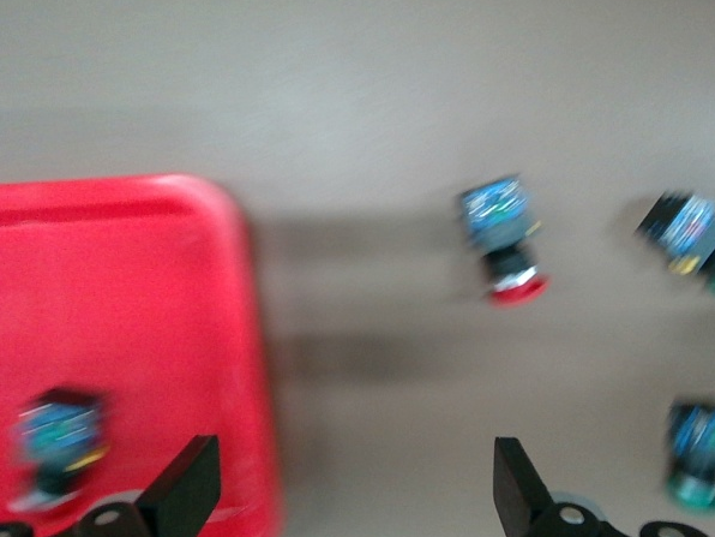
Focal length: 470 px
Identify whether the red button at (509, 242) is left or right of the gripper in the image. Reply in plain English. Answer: Aligning the TCP with the red button at (509, 242) requires a shift to the right.
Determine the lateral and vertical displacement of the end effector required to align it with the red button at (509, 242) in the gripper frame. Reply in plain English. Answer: The in-plane displacement from the gripper axis to the red button at (509, 242) amounts to 8.6 cm to the right and 6.9 cm up.
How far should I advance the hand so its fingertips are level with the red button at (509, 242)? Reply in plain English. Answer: To be level with the red button at (509, 242), the gripper must still advance 13.4 cm.
